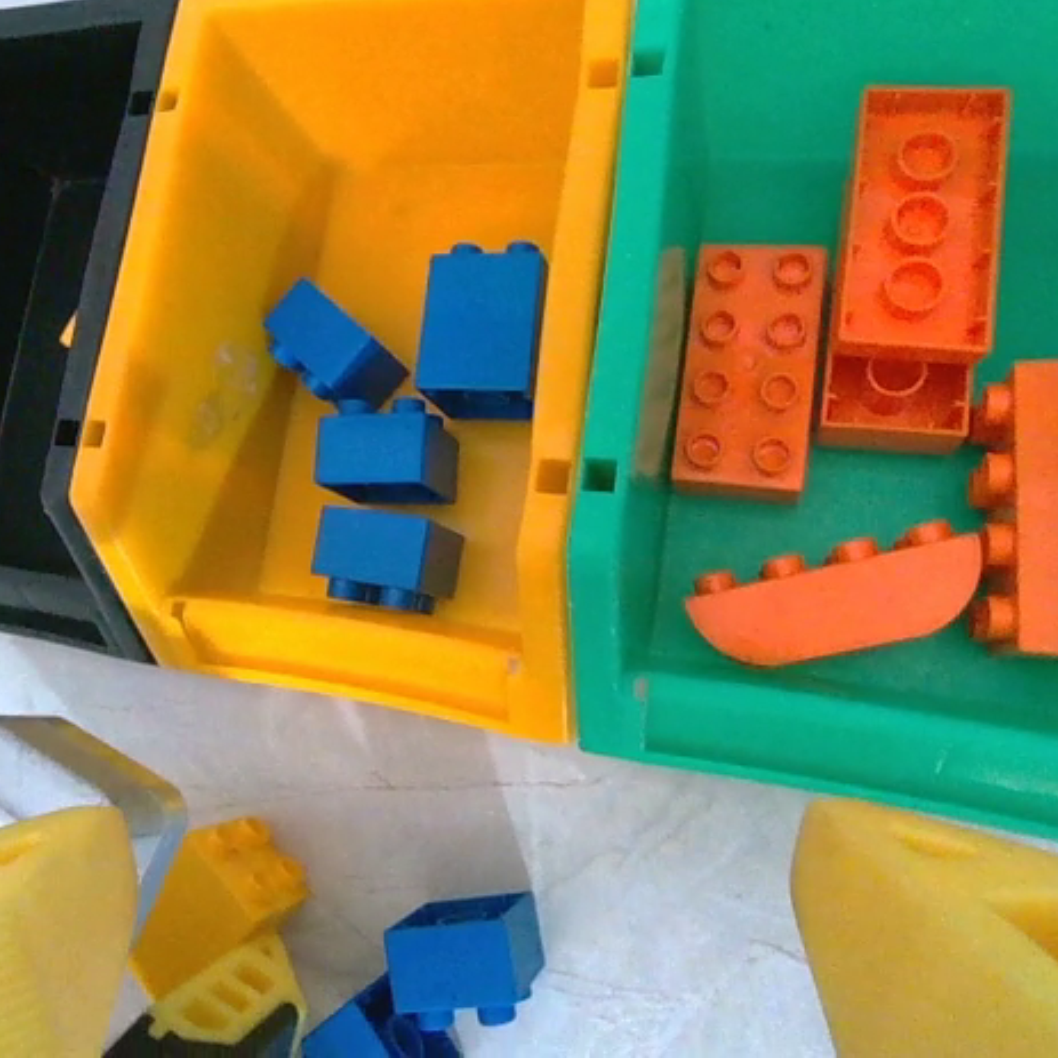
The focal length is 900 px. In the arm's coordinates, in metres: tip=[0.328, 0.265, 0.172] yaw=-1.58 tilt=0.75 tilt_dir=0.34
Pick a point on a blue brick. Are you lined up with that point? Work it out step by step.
Blue brick: at (485, 298)
Where the gripper would land if lowered vertically: (641, 772)
Gap right in the image ≈ -0.029 m
Gap up in the image ≈ 0.123 m
Image right, in the arm's axes = (cos(yaw), sin(yaw)) = (cos(-1.58), sin(-1.58)) = (-0.009, -1.000)
Image up, in the arm's axes = (-sin(yaw), cos(yaw)) = (1.000, -0.009)
Move = gap right × image right + gap up × image up = -0.029 × (-0.009, -1.000) + 0.123 × (1.000, -0.009) = (0.123, 0.028) m
Target = tip + move = (0.328, 0.265) + (0.123, 0.028) = (0.451, 0.293) m
Length of the move = √(0.123² + 0.028²) = 0.126 m
Lined up (within 0.02 m)? 0.126 ≥ 0.02, so no
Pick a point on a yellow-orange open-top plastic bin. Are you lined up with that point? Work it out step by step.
Yellow-orange open-top plastic bin: at (357, 122)
Where the gripper would land if lowered vertically: (641, 772)
Gap right in the image ≈ -0.067 m
Gap up in the image ≈ 0.186 m
Image right, in the arm's axes = (cos(yaw), sin(yaw)) = (cos(-1.58), sin(-1.58)) = (-0.009, -1.000)
Image up, in the arm's axes = (-sin(yaw), cos(yaw)) = (1.000, -0.009)
Move = gap right × image right + gap up × image up = -0.067 × (-0.009, -1.000) + 0.186 × (1.000, -0.009) = (0.187, 0.065) m
Target = tip + move = (0.328, 0.265) + (0.187, 0.065) = (0.515, 0.330) m
Length of the move = √(0.187² + 0.065²) = 0.198 m
Lined up (within 0.02 m)? 0.198 ≥ 0.02, so no
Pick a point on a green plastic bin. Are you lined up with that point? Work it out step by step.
Green plastic bin: at (755, 62)
Where the gripper would land if lowered vertically: (641, 772)
Gap right in the image ≈ 0.043 m
Gap up in the image ≈ 0.164 m
Image right, in the arm's axes = (cos(yaw), sin(yaw)) = (cos(-1.58), sin(-1.58)) = (-0.009, -1.000)
Image up, in the arm's axes = (-sin(yaw), cos(yaw)) = (1.000, -0.009)
Move = gap right × image right + gap up × image up = 0.043 × (-0.009, -1.000) + 0.164 × (1.000, -0.009) = (0.164, -0.044) m
Target = tip + move = (0.328, 0.265) + (0.164, -0.044) = (0.492, 0.221) m
Length of the move = √(0.164² + (-0.044)²) = 0.170 m
Lined up (within 0.02 m)? 0.170 ≥ 0.02, so no
